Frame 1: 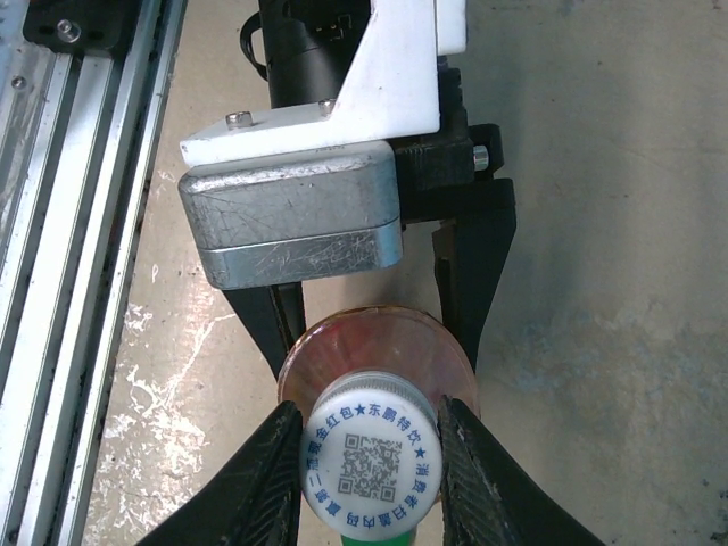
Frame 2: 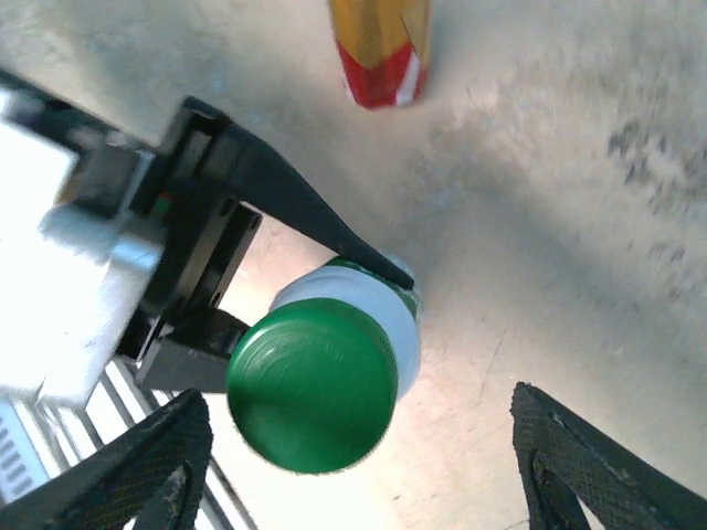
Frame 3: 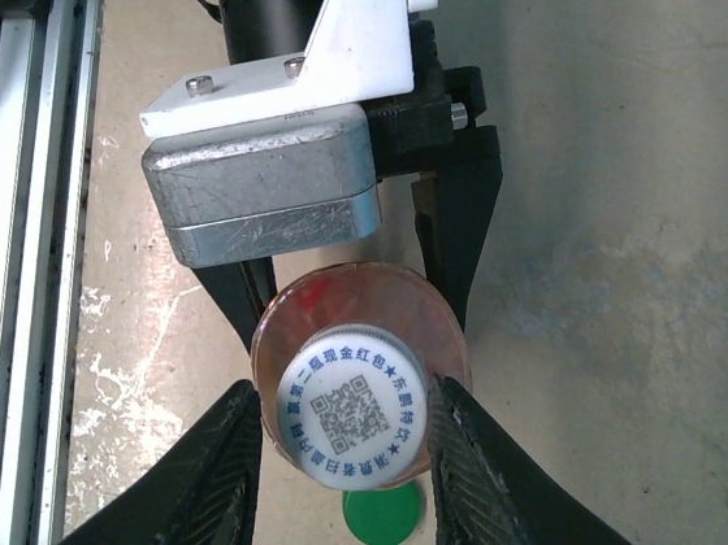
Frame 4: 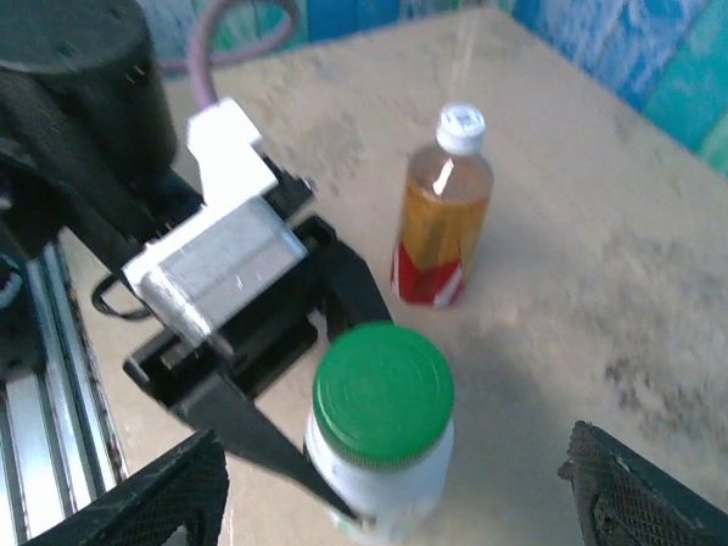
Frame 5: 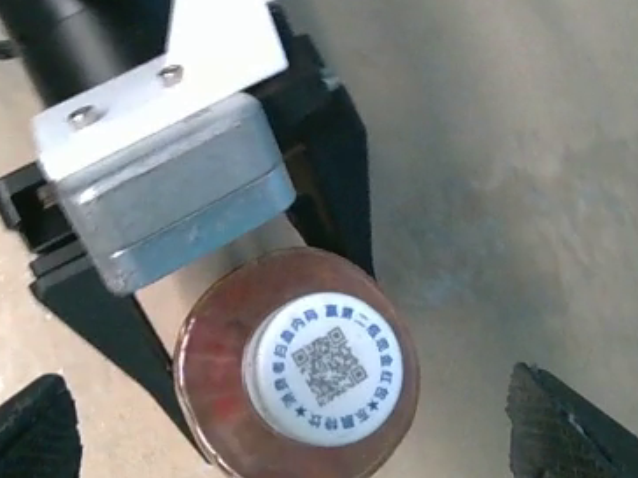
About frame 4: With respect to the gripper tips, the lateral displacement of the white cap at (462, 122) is four centimetres to the right.
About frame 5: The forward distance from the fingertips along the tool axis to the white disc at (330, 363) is three centimetres.
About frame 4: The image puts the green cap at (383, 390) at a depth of thirteen centimetres.
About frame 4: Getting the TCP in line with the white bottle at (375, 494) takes one centimetre to the left and six centimetres down.
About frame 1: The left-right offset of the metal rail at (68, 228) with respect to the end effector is twenty centimetres to the left.
